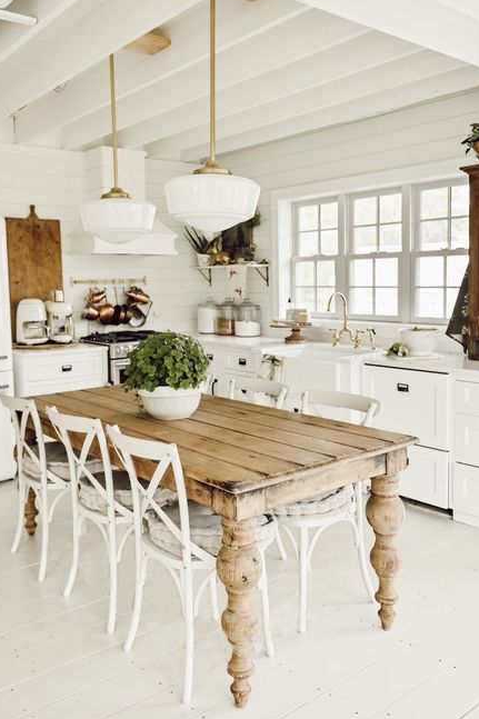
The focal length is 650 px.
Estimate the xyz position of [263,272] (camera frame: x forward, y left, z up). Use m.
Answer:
(5.96, -0.23, 0.81)

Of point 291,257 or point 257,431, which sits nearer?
point 257,431

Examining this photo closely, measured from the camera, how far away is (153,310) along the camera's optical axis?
6.15 meters

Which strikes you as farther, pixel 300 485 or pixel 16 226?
pixel 16 226

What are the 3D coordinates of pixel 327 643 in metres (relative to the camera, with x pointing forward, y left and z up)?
(2.70, -0.36, -1.16)

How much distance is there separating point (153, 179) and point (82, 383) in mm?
2125

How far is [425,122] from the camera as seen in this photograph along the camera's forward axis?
176 inches

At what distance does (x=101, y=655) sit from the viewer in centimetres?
262

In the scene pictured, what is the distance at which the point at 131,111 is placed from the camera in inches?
181

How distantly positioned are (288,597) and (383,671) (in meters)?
0.65

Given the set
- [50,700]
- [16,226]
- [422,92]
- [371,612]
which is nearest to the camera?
[50,700]

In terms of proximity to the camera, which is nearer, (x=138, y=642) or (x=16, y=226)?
(x=138, y=642)

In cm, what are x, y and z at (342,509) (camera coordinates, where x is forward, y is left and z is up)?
(291, -46, -66)

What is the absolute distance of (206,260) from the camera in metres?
6.23

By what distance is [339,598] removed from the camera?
10.1 ft

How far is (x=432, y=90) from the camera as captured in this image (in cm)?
405

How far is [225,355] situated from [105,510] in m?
2.76

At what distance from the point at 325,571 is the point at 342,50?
2833mm

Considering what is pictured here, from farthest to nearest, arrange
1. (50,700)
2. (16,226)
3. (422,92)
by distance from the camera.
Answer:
(16,226)
(422,92)
(50,700)

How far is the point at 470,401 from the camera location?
3852 millimetres

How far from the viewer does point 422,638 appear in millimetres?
2740

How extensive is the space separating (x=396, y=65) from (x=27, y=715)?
3.76 meters

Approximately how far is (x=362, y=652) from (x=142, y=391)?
1445 millimetres
